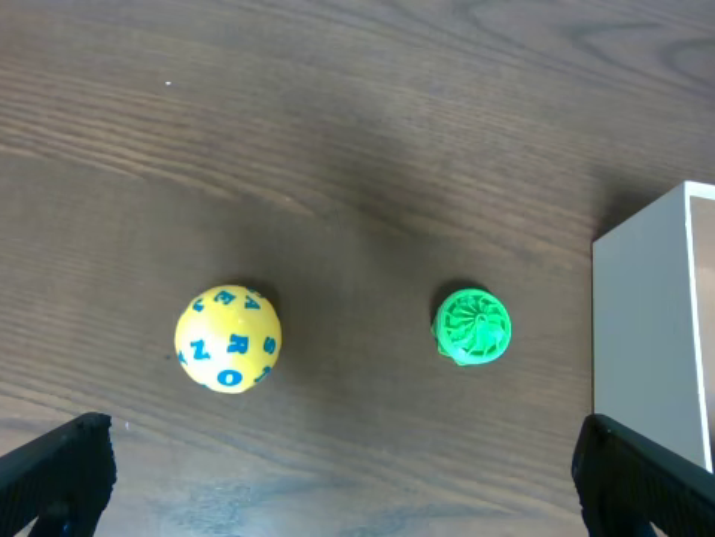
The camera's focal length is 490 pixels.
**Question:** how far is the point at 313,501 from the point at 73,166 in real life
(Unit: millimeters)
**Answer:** 306 millimeters.

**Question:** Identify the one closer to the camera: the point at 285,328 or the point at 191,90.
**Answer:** The point at 285,328.

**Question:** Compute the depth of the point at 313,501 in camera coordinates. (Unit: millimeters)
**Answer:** 309 millimeters.

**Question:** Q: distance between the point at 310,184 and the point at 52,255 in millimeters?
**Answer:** 198 millimeters.

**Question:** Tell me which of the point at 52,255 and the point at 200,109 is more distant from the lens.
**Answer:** The point at 200,109.

